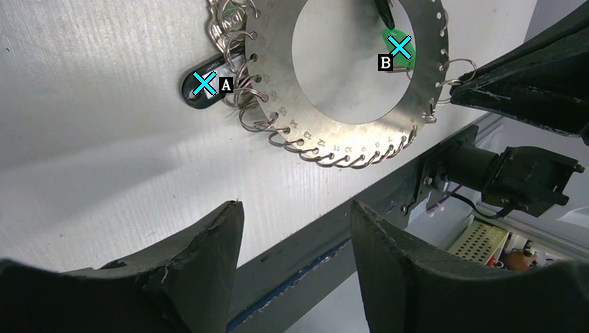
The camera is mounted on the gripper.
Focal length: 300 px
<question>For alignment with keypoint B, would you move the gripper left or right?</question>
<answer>The answer is right.</answer>
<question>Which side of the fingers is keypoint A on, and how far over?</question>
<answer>Just about 51mm to the left.</answer>
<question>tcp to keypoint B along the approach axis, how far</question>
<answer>Something like 152mm.</answer>
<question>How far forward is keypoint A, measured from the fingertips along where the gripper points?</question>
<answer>Something like 62mm.</answer>
